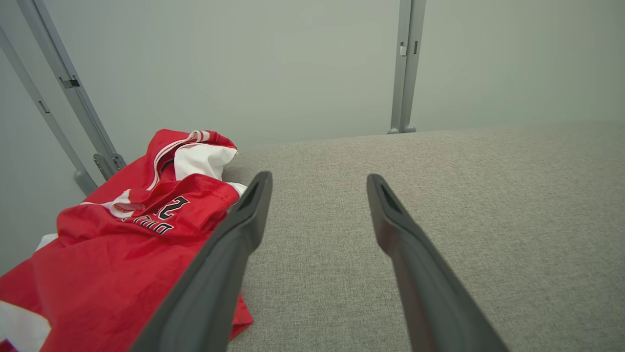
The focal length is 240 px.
1. Length of the straight line joining the garment at (122,234) and the surface at (334,98)? Round it.
Approximately 62 cm.
2. Length of the straight line joining the surface at (347,266) and the surface at (297,114)? Round it.
Approximately 58 cm.
3. Length of the straight line joining the surface at (471,233) and the surface at (483,178)? Round it.
Approximately 11 cm.
4. Length of the straight line joining the surface at (326,187) and the surface at (508,331)? Round it.
Approximately 22 cm.
